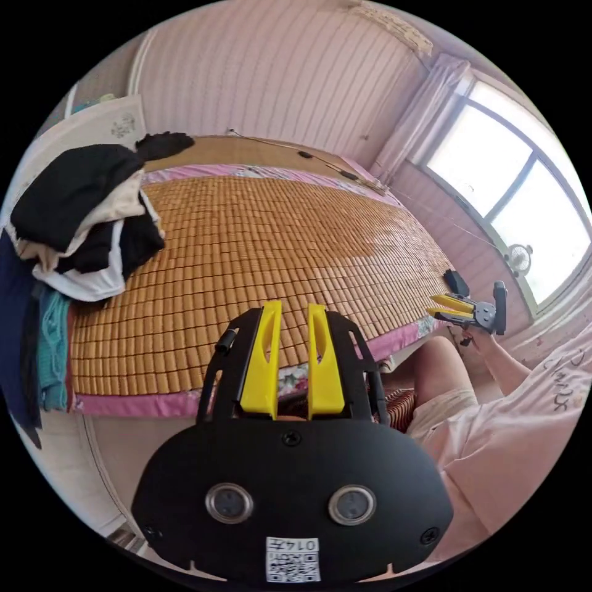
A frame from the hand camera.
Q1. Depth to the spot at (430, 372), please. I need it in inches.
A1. 17.2 in

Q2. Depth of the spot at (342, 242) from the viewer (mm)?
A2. 658 mm

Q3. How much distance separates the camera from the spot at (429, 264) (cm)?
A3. 85.4 cm

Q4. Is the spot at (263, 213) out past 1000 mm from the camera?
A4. no

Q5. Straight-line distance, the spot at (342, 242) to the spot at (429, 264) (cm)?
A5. 64.2 cm

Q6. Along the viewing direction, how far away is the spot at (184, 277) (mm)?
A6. 384 mm

